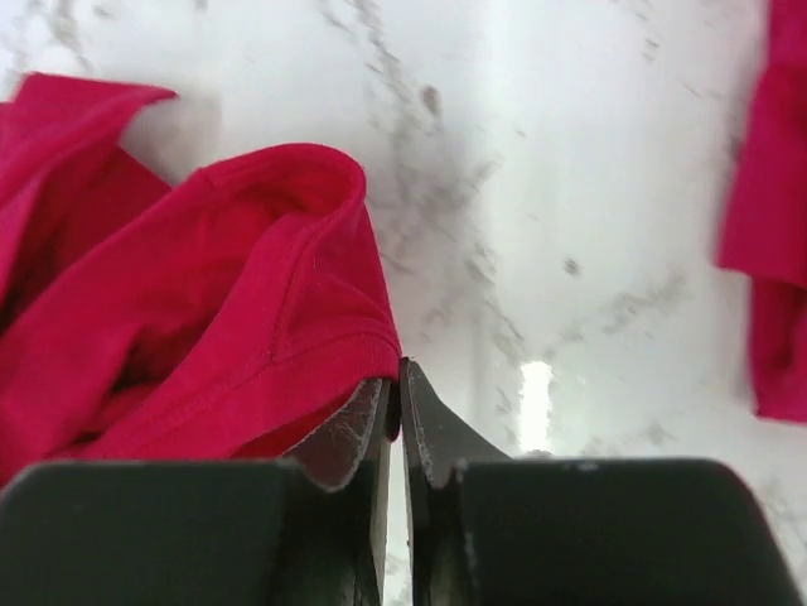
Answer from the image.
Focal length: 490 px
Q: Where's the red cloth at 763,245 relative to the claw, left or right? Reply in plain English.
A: Right, no doubt.
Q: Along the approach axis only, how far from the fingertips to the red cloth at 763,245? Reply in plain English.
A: It's 5 centimetres.
